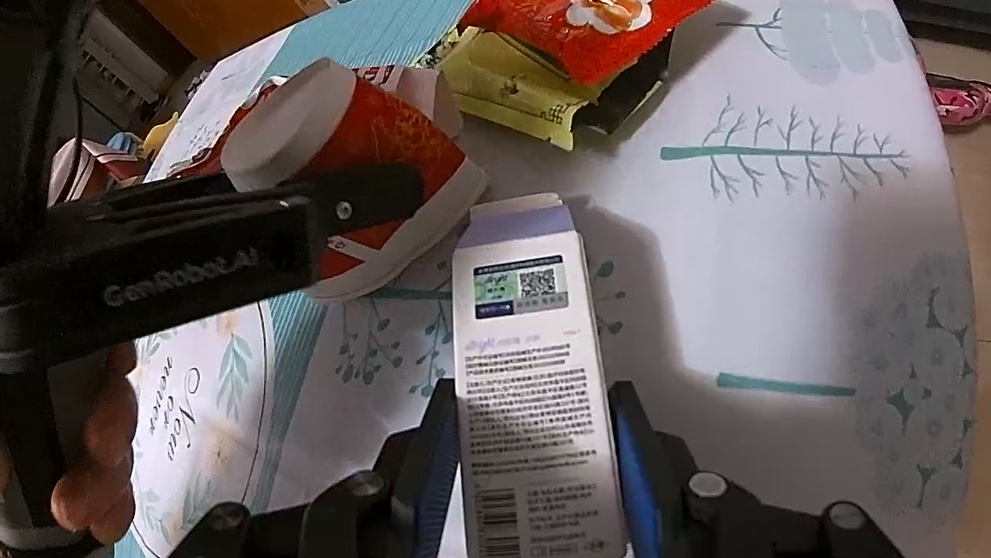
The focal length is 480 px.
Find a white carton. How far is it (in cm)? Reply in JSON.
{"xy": [543, 504], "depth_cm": 9.9}
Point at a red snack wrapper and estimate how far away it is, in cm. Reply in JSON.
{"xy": [595, 14], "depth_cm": 17.0}
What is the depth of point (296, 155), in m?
0.12
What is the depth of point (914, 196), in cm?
12.8
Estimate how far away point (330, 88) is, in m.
0.12
